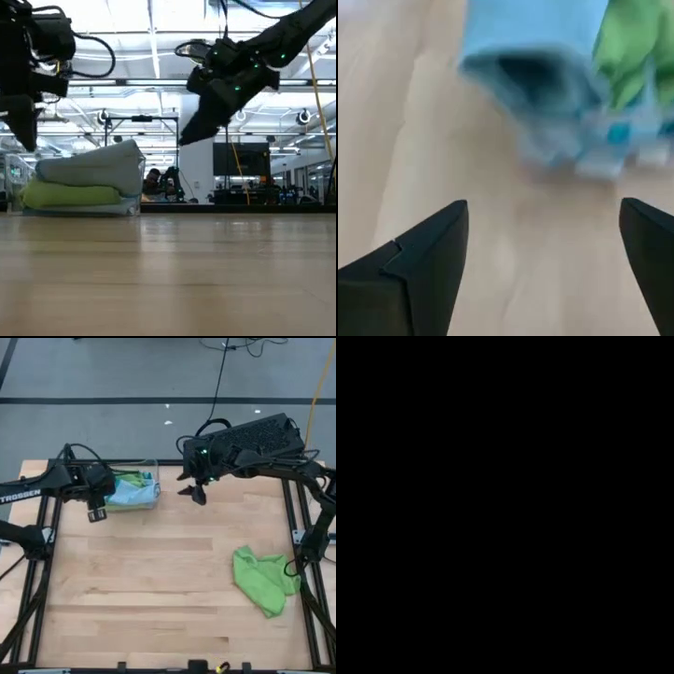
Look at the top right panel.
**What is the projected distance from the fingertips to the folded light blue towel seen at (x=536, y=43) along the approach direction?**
The folded light blue towel seen at (x=536, y=43): 10.9 centimeters.

